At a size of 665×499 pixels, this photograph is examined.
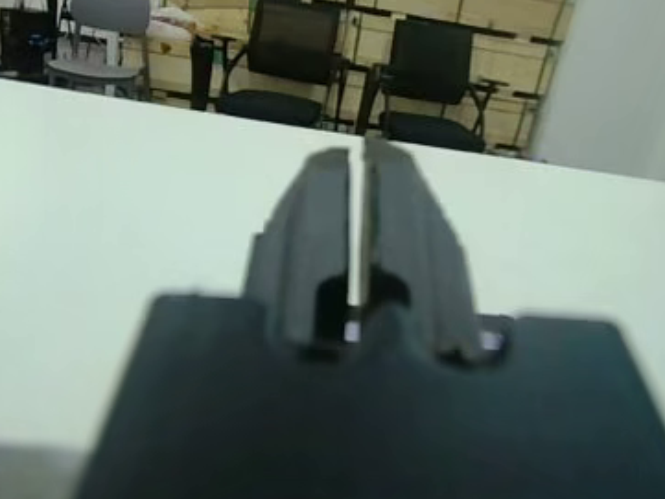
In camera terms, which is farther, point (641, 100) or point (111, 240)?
point (641, 100)

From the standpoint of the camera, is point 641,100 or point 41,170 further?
point 641,100

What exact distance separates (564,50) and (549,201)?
2496mm

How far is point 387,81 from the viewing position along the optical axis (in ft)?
8.450

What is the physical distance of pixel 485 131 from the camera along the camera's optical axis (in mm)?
2912

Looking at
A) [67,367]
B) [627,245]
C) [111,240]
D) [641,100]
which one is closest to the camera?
[67,367]

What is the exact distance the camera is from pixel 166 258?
1.046ft

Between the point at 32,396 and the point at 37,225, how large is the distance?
0.509 feet

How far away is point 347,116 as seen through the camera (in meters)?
2.720

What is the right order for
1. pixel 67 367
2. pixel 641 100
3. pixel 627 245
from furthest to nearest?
pixel 641 100 > pixel 627 245 > pixel 67 367

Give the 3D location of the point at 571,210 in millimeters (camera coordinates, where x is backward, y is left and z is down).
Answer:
(-517, -231, -37)

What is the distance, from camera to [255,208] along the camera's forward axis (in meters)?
0.405

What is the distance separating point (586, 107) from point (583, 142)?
0.600 ft

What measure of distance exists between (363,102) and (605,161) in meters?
1.330

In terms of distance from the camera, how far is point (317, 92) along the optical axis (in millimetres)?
2663

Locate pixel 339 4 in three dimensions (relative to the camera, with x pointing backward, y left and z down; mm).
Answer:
(-2591, -35, -1208)

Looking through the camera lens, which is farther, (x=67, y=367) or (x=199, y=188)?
(x=199, y=188)

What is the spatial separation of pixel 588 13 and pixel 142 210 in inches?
110.97

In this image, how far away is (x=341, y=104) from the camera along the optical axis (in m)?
2.702

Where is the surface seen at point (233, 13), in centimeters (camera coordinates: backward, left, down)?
(-262.2, 49.4, -116.8)

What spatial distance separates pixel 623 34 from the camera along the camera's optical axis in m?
2.566

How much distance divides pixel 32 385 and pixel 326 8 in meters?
2.596

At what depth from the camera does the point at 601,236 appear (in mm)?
468
